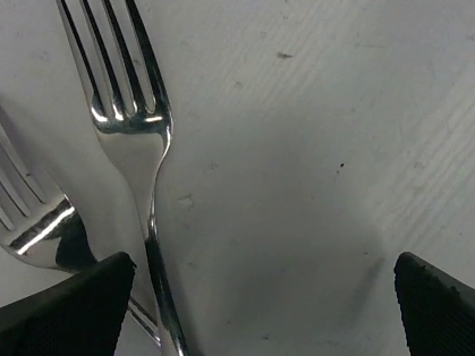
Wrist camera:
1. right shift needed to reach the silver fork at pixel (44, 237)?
no
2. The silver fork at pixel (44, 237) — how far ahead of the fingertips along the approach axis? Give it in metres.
0.013m forward.
